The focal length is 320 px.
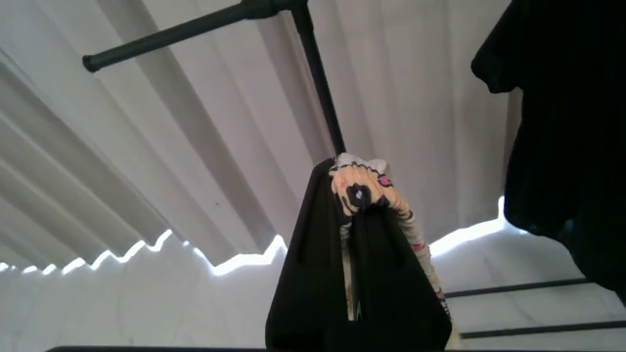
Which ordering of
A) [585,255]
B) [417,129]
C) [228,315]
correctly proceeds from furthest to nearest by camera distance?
[228,315]
[417,129]
[585,255]

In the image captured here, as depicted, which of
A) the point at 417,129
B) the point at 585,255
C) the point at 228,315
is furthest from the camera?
the point at 228,315

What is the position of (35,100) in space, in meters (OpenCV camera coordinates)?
(-0.987, -0.282, 1.130)

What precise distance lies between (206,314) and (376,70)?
1.206 m

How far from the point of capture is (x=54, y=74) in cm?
95.1

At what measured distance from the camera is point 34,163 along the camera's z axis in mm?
1349

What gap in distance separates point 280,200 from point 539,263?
3.217 feet

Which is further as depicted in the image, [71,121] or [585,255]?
[71,121]

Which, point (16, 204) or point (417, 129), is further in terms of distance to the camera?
point (16, 204)

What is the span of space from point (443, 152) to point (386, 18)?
0.491m

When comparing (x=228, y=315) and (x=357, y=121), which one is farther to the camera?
(x=228, y=315)

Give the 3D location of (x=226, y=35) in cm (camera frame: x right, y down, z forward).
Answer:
(-21.6, -36.8, 81.5)

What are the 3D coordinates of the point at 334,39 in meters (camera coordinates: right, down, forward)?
(0.062, -0.360, 0.821)

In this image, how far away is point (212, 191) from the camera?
124.2cm

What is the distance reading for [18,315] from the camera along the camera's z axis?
1693 mm

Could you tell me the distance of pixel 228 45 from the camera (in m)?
0.835

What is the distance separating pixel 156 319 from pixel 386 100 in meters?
1.372

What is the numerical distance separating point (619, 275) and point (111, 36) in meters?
1.355

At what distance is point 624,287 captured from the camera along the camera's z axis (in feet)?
2.267

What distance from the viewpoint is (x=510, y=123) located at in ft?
3.282

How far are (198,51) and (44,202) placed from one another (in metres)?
1.263

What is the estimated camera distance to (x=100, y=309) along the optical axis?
1567 millimetres

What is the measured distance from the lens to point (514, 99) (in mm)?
939
